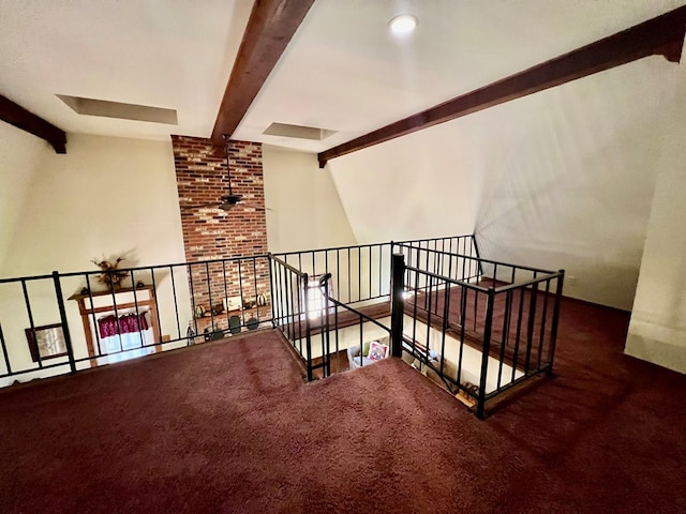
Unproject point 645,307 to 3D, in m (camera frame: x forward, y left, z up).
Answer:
(2.29, -2.43, -0.41)

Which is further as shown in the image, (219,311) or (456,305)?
(219,311)

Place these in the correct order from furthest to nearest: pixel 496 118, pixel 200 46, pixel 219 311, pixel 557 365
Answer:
pixel 219 311, pixel 496 118, pixel 557 365, pixel 200 46

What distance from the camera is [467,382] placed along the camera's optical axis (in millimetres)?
4520

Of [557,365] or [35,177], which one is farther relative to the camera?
[35,177]

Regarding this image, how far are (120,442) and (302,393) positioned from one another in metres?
1.11

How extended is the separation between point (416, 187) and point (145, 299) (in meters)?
5.21

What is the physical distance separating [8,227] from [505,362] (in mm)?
6888

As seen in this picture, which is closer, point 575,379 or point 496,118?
point 575,379

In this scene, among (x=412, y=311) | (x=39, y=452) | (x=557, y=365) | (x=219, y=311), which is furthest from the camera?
(x=219, y=311)

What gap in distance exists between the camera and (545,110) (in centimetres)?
258

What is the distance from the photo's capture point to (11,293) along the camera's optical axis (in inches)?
183

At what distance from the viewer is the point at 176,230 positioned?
530cm

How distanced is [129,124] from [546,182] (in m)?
5.45

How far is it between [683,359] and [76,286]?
25.4ft

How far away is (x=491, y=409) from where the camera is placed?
1911mm

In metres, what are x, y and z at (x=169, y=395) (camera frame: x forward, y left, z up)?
(2.13, 1.29, -1.04)

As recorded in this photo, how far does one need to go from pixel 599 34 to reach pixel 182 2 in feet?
8.62

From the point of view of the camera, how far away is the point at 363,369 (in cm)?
238

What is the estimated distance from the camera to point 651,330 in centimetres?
231

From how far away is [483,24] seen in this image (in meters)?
1.78

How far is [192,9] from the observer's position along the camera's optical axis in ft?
5.55

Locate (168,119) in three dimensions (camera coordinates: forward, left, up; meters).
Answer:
(3.97, 2.42, 1.91)
